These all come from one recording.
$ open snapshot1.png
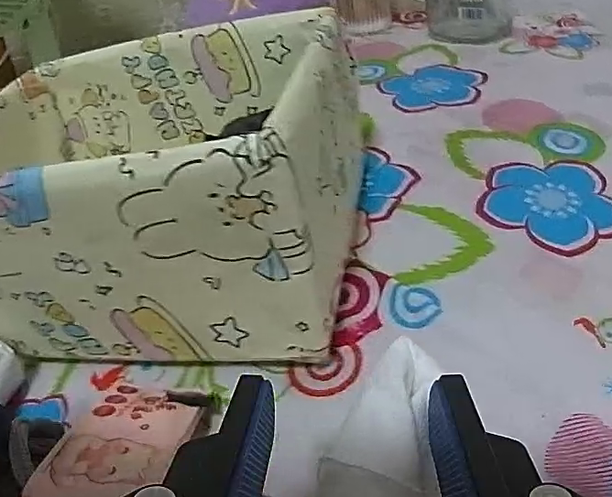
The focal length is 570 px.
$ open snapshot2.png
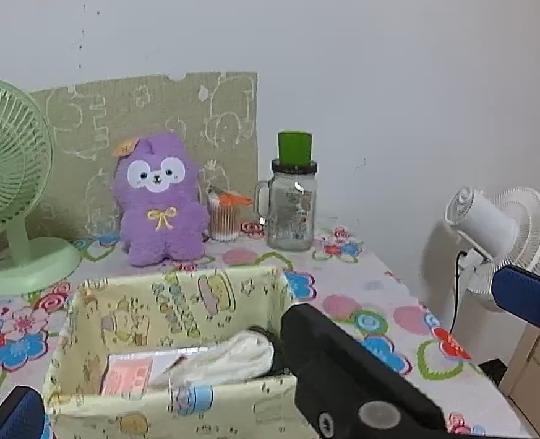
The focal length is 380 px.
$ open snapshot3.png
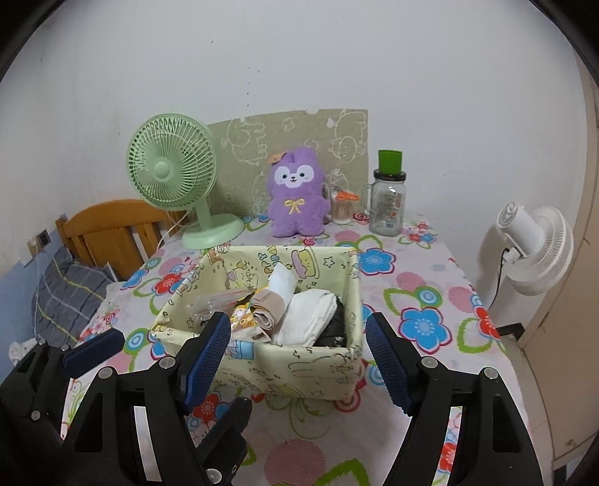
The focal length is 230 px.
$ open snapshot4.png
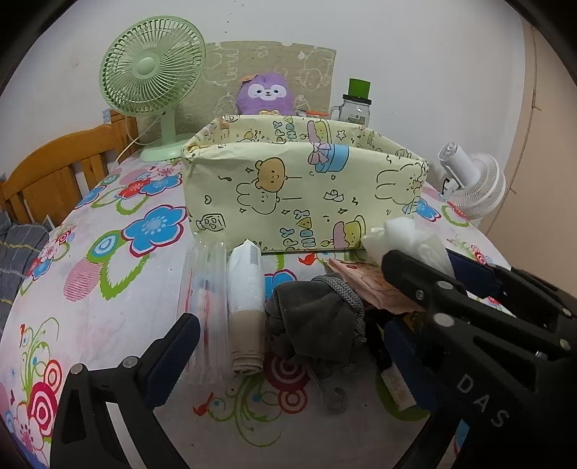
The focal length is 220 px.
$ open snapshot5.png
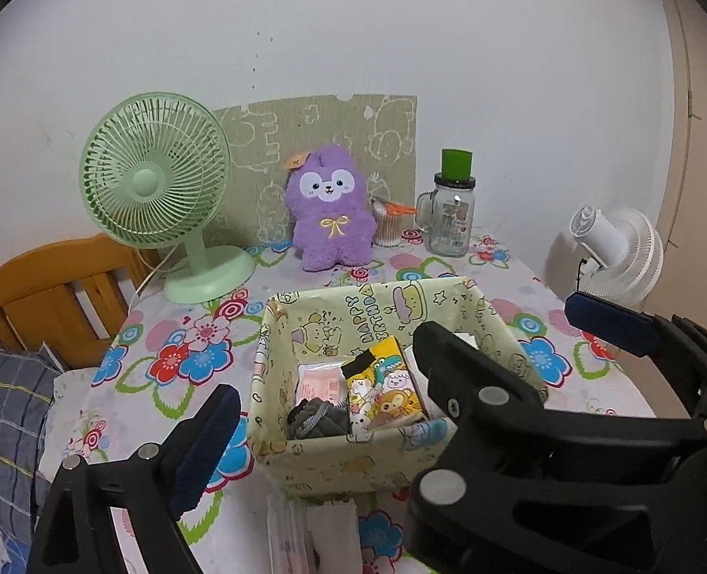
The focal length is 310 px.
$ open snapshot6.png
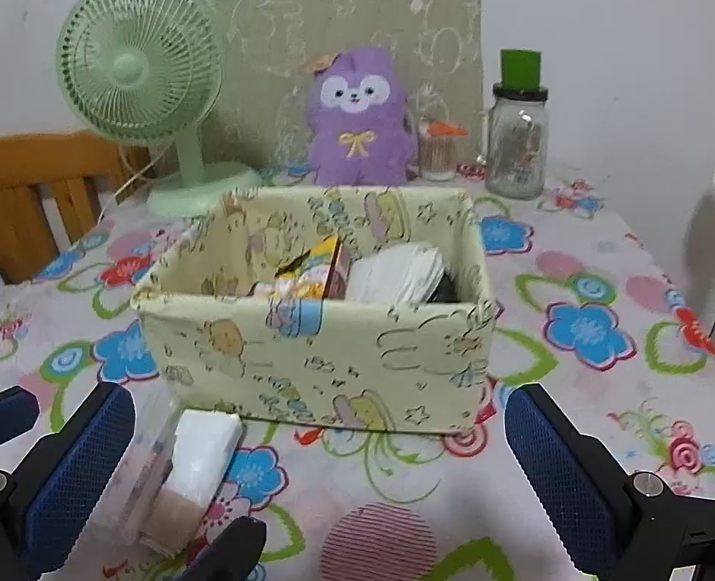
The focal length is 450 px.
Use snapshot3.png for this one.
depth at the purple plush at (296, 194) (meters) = 0.49
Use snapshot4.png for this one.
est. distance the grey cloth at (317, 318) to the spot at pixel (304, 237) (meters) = 0.08
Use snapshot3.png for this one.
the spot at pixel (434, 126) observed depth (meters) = 0.46
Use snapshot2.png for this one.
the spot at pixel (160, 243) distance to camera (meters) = 0.55
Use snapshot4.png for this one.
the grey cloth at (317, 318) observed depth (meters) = 0.11
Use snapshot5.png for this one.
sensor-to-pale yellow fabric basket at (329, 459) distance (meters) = 0.15
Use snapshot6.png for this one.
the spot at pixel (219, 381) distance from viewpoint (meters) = 0.25
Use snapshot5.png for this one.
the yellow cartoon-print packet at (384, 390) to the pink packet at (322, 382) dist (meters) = 0.10
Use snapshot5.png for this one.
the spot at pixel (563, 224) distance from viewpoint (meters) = 0.72
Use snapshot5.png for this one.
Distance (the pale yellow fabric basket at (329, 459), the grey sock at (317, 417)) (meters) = 0.07
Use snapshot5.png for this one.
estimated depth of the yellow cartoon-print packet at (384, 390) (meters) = 0.20
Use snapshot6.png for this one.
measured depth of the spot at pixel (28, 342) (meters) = 0.34
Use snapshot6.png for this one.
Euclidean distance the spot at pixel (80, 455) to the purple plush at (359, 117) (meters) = 0.53
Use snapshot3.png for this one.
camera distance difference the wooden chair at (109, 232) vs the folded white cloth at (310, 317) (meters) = 0.51
